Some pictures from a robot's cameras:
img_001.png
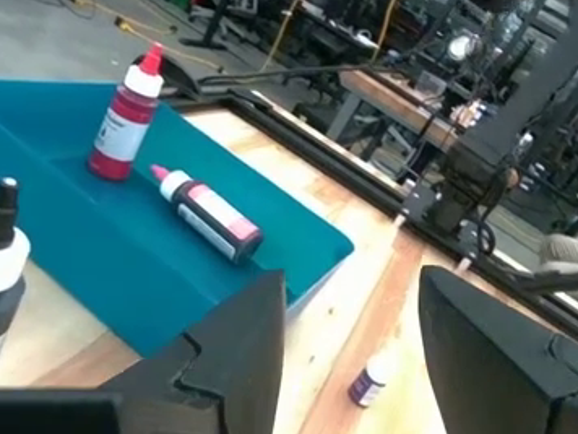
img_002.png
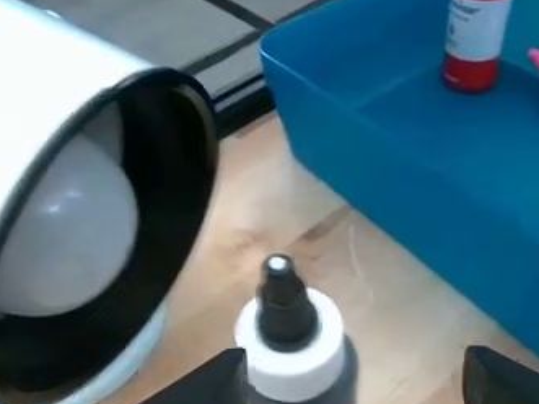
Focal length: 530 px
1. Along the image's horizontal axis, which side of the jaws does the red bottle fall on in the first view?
left
